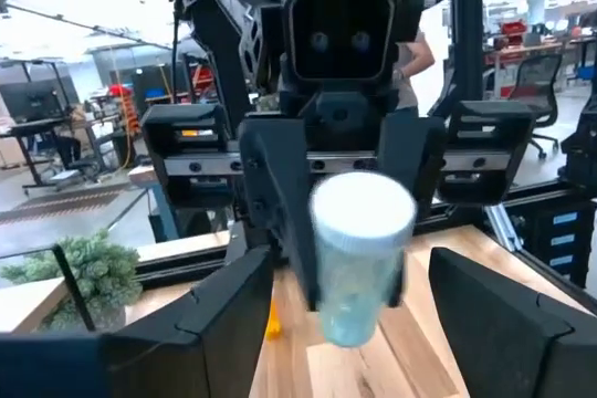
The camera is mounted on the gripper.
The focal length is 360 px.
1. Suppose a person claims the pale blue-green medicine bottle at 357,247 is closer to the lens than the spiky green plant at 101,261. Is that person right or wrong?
Right.
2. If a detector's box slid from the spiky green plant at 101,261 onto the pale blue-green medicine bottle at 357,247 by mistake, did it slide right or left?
Right.
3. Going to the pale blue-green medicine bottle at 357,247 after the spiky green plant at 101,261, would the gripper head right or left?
Right.
